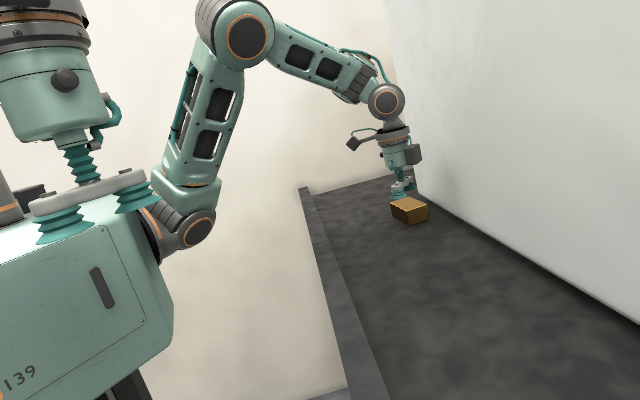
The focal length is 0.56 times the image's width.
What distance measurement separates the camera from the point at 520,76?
0.501 meters

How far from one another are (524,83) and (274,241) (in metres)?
1.151

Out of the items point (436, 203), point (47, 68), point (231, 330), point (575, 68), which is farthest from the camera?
point (231, 330)

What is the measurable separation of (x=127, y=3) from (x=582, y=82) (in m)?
1.366

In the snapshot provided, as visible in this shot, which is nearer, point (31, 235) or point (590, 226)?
point (590, 226)

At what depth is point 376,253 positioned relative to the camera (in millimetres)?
814

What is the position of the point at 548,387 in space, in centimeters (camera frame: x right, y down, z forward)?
(24.8, 20.4, 39.6)

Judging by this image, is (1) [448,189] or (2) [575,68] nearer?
(2) [575,68]

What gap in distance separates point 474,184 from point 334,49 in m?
0.373

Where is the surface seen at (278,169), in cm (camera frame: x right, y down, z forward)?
(-16.2, -11.9, 142.7)

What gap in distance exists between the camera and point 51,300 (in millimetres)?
489

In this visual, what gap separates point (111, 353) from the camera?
21.47 inches

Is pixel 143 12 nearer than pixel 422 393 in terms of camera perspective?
No

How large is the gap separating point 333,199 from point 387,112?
664 millimetres

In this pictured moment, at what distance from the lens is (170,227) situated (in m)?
0.641

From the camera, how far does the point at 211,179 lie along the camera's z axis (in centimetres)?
63.4

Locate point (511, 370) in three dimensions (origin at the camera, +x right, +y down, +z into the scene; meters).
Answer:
(0.225, 0.200, 0.429)

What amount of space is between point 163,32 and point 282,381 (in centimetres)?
151.0

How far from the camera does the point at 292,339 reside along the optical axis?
1.615 m

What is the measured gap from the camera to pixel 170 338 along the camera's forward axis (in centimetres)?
61.5

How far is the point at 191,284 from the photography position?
1501mm

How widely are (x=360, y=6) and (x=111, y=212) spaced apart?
1146 millimetres

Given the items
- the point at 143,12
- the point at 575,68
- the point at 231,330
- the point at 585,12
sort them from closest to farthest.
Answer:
the point at 585,12 < the point at 575,68 < the point at 143,12 < the point at 231,330
